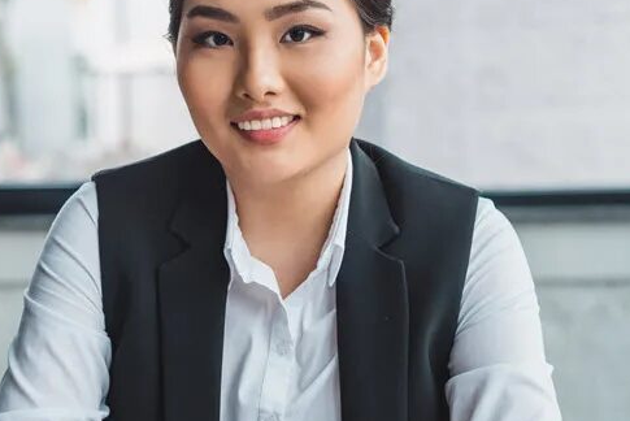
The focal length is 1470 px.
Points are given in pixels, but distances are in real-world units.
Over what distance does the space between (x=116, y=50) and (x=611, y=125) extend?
135cm

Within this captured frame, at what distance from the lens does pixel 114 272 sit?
1637 millimetres

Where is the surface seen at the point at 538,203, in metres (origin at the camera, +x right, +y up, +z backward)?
(0.58, 0.02, -3.84)

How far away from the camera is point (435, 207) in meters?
1.66

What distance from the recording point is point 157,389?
63.8 inches

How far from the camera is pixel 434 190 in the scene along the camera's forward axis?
1685 mm

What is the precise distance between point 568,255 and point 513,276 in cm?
217

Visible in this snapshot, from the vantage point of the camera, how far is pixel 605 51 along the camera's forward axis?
3.84m

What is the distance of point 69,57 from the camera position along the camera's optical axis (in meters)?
4.09

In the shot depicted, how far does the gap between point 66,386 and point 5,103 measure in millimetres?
2665

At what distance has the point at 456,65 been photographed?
3.89 meters

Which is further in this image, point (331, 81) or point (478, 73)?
point (478, 73)

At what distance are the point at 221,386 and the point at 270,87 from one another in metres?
0.36

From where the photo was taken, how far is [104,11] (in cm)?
407

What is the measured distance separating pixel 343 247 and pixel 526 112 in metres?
2.33

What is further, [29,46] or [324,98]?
[29,46]

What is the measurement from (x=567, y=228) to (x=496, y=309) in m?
2.20

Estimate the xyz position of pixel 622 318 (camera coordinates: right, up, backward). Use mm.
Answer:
(774, -275, -3746)

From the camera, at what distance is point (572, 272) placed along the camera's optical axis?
3.74m

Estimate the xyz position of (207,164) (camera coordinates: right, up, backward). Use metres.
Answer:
(-0.13, 0.05, -1.72)

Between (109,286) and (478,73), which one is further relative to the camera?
(478,73)
